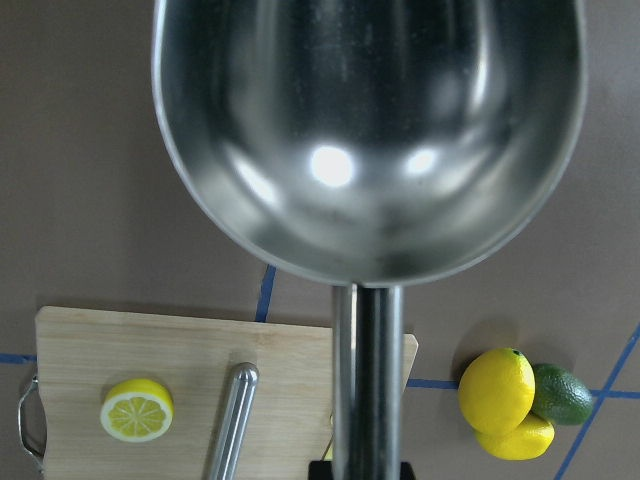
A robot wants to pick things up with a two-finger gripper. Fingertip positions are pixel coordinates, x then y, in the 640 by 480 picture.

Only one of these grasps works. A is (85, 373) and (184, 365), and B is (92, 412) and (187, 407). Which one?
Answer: B

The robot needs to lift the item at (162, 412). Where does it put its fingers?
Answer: [[91, 399], [184, 415]]

